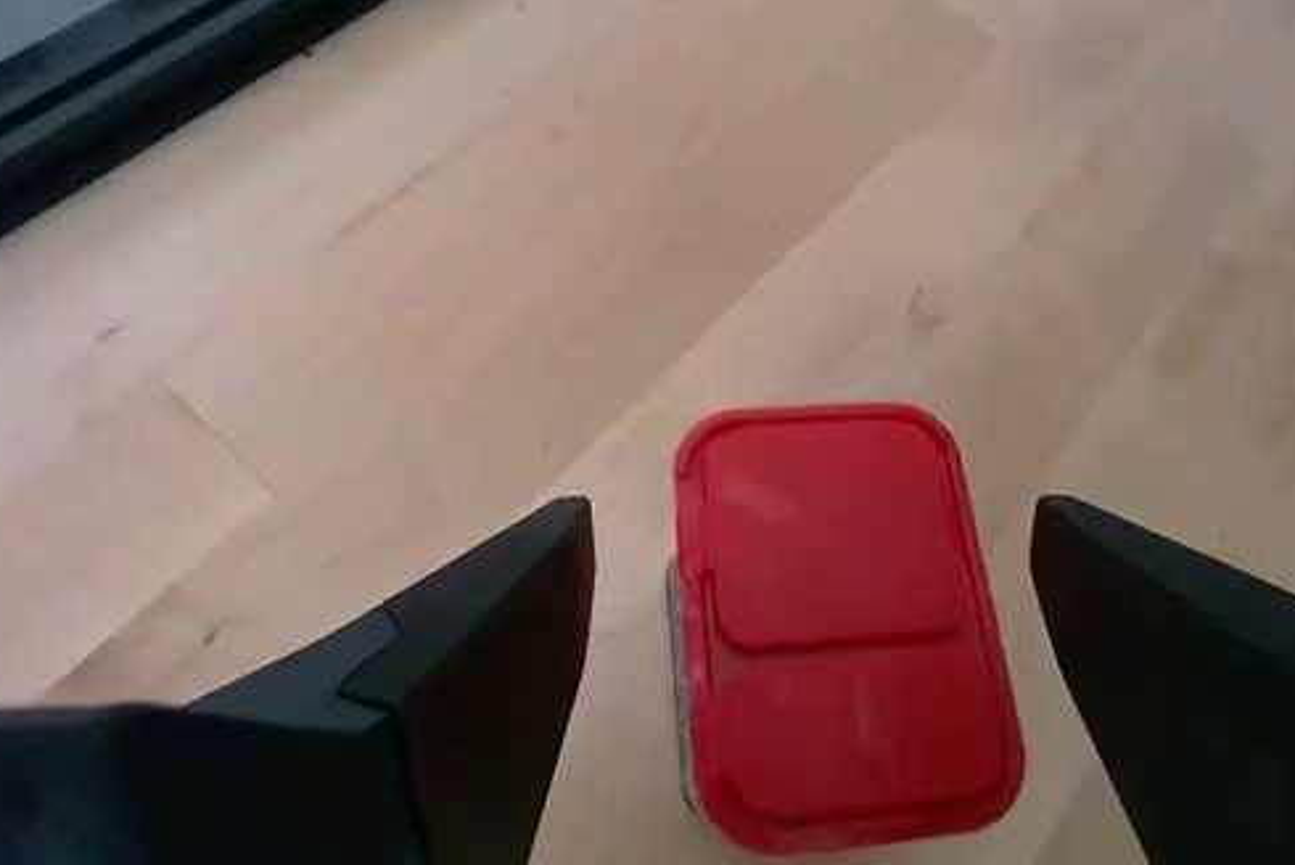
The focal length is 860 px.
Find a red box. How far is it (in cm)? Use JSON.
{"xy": [841, 625], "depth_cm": 12.4}
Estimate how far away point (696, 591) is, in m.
0.126
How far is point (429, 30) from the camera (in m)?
0.274
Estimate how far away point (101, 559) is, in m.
0.195
